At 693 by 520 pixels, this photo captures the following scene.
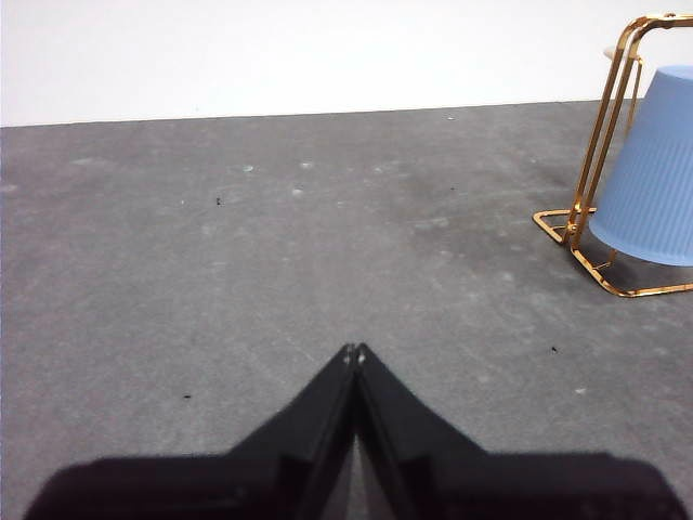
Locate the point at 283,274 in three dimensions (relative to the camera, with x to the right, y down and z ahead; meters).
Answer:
(-0.054, 0.011, 0.372)

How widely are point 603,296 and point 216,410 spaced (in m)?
0.272

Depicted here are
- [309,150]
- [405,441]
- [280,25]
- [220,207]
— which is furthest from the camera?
[280,25]

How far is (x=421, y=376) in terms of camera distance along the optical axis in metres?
0.288

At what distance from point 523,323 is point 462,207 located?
0.168 meters

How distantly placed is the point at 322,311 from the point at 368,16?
19.14 inches

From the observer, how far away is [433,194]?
1.610 feet

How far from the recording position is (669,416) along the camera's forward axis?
0.864ft

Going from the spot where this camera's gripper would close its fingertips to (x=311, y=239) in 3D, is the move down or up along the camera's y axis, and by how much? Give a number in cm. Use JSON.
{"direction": "up", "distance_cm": 4.4}

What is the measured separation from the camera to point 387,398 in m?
0.098

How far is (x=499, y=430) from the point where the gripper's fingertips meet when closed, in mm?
157

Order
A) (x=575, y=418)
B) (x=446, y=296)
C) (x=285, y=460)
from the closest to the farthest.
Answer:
(x=285, y=460)
(x=575, y=418)
(x=446, y=296)

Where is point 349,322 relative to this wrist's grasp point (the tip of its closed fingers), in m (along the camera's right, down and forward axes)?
(-0.003, 0.014, 0.194)

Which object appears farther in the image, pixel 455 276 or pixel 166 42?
pixel 166 42

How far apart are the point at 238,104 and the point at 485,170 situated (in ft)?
1.192

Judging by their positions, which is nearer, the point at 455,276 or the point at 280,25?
the point at 455,276

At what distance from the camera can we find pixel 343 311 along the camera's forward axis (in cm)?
33.7

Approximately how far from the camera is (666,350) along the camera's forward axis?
306mm

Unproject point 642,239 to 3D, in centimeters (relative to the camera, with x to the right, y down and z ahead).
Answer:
(18.2, -1.3, 31.3)

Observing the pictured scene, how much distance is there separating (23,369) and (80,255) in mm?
126

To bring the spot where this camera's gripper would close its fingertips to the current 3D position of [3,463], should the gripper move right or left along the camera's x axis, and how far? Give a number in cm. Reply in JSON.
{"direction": "left", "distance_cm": 17.1}

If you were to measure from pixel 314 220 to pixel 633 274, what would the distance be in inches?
10.32

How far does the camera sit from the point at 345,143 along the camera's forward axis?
0.612 metres

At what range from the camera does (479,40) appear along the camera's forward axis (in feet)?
2.289

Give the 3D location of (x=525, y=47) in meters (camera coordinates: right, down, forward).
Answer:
(0.247, -0.308, 0.713)

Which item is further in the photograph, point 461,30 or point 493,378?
point 461,30

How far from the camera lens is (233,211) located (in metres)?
0.457
